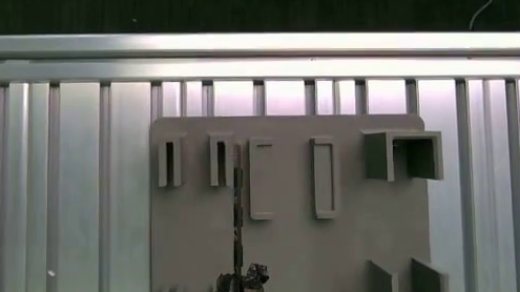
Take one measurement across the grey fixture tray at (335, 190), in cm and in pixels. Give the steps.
Real size: about 20.6 cm
Edges: (151, 232), (429, 232)
Size in the image = 429 - 151 = 278 px
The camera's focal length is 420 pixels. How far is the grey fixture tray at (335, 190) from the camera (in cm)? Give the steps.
Distance = focal length * real size / size in the image = 420 * 20.6 / 278 = 31.1 cm
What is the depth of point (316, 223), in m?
0.308
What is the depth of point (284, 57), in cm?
32.6
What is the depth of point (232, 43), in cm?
32.1
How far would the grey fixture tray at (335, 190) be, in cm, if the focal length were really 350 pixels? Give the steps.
Distance = focal length * real size / size in the image = 350 * 20.6 / 278 = 25.9 cm
